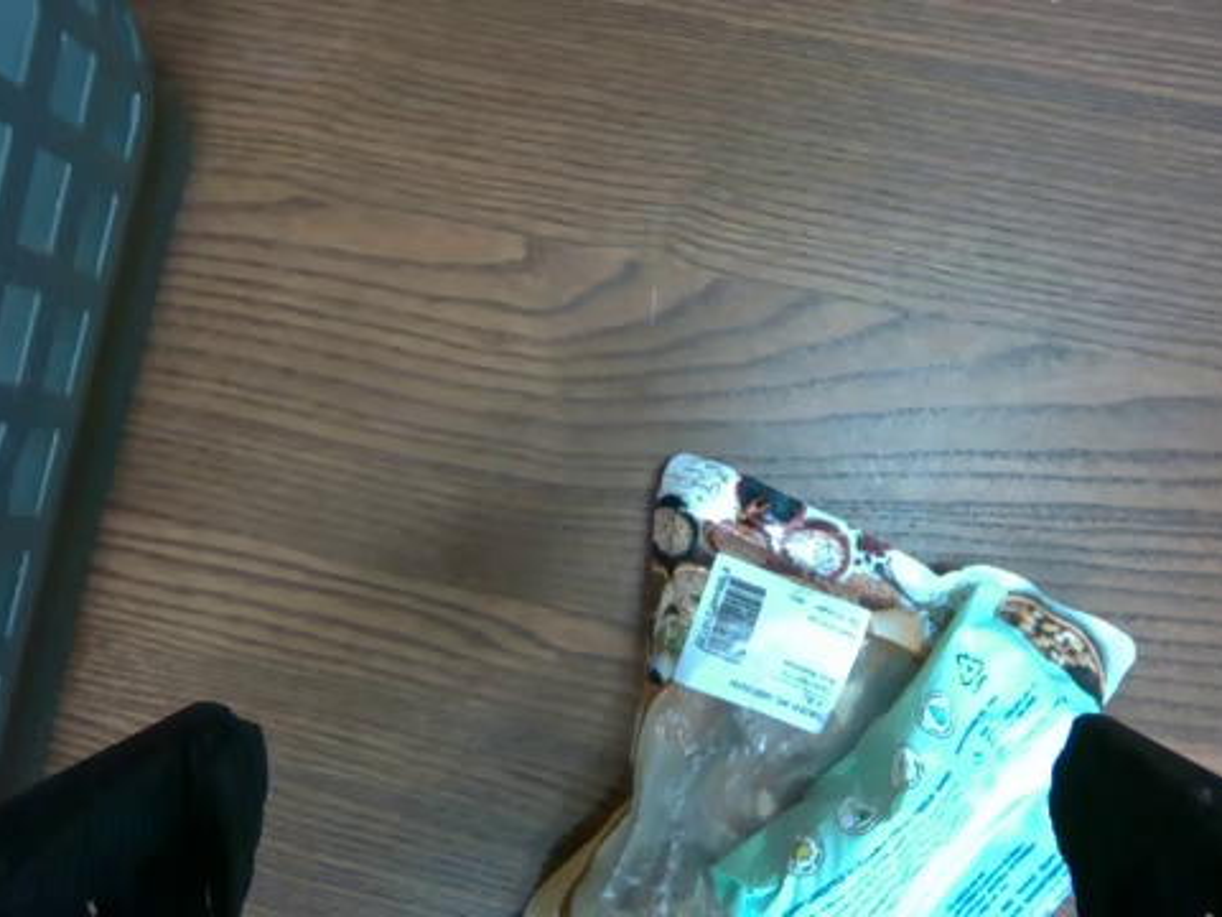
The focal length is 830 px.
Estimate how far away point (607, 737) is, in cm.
27.2
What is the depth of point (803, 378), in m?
0.277
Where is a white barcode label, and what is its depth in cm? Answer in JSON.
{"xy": [777, 635], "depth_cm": 24.0}
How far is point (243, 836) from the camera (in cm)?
9.7
